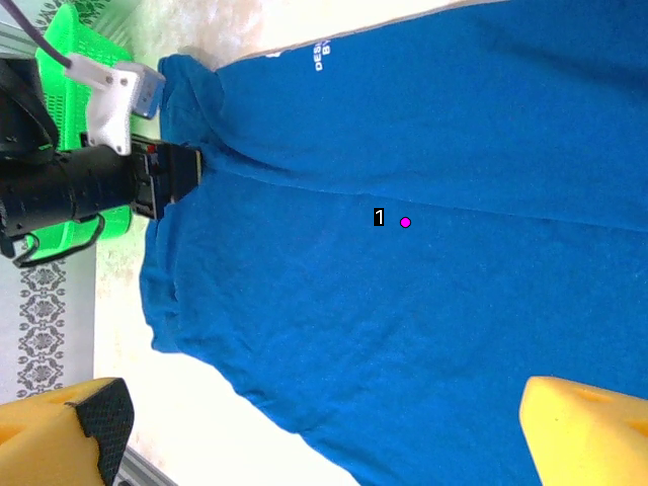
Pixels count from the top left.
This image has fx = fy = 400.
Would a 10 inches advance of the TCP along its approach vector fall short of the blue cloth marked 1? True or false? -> False
